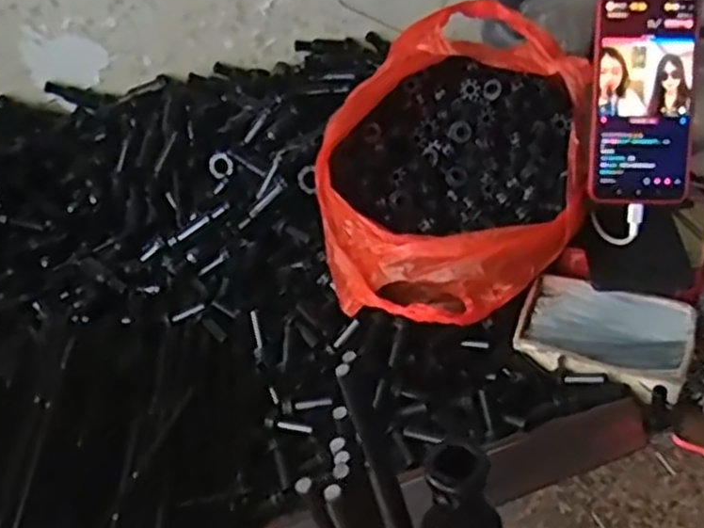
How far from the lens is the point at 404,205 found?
2.032 feet

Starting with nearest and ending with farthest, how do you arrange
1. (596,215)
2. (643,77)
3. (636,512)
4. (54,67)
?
(636,512), (643,77), (596,215), (54,67)

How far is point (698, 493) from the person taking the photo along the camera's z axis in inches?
19.01

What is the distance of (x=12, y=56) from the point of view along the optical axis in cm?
79.6

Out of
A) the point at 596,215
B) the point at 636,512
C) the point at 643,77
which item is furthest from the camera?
the point at 596,215

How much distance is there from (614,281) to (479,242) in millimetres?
177

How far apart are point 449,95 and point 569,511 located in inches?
14.51

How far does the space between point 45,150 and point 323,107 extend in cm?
29.3

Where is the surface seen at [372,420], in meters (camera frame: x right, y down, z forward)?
(0.015, 0.116, 0.548)

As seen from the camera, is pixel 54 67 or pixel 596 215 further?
pixel 54 67

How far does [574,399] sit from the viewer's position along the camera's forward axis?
1.740 feet

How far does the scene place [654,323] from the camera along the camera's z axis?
569mm

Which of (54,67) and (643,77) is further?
(54,67)

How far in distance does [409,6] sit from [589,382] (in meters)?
0.521

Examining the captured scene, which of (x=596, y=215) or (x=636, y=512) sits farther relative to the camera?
(x=596, y=215)

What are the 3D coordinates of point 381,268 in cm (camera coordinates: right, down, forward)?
(2.4, 0.4, 58.5)

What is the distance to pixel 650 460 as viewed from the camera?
0.508 meters

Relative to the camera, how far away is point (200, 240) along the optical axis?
25.92 inches

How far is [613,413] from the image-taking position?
0.526 metres

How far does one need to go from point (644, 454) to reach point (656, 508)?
0.042 metres

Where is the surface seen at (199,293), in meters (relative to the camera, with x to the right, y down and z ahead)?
(-0.128, 0.024, 0.629)

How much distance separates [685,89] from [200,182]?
0.453m

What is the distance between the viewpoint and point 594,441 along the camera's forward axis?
52.0 centimetres
